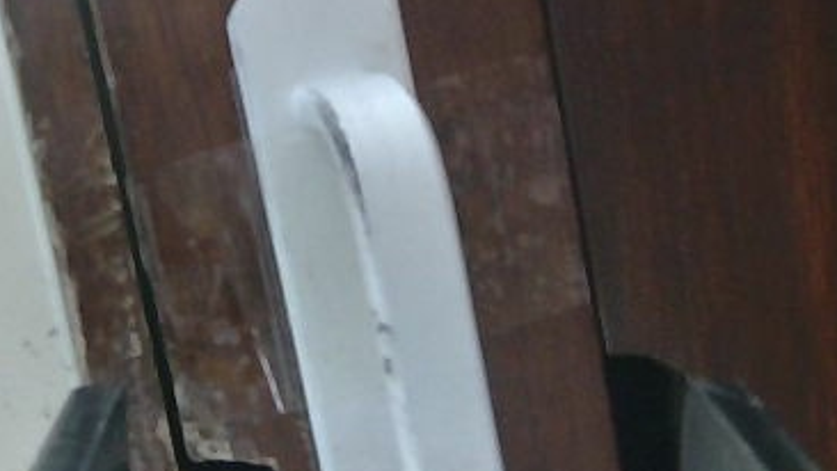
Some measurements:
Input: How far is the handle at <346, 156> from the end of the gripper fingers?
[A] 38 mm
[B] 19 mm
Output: [A]
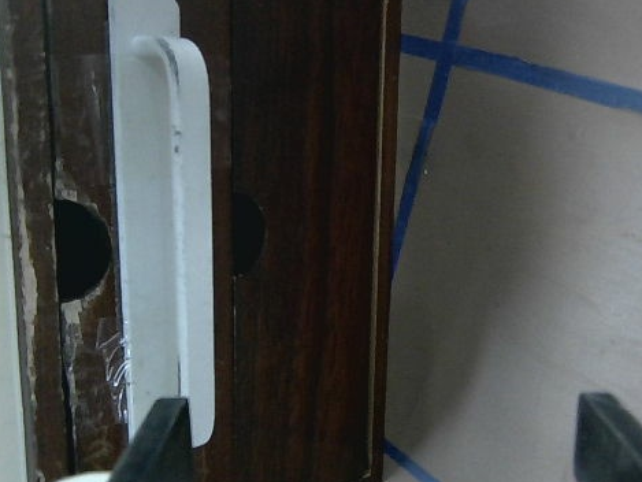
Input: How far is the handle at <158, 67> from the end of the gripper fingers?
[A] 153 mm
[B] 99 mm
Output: [A]
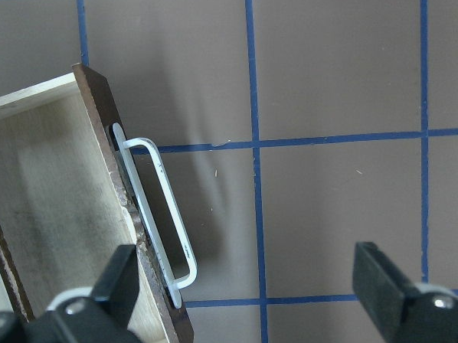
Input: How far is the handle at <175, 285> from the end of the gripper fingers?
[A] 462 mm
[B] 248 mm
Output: [B]
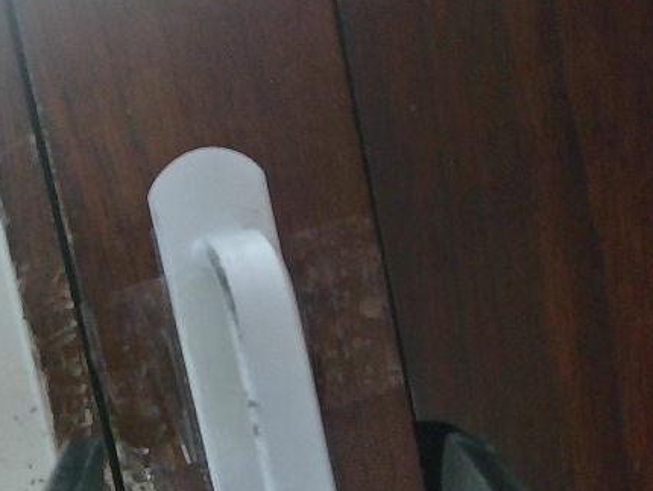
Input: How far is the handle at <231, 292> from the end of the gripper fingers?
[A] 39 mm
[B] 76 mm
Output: [A]
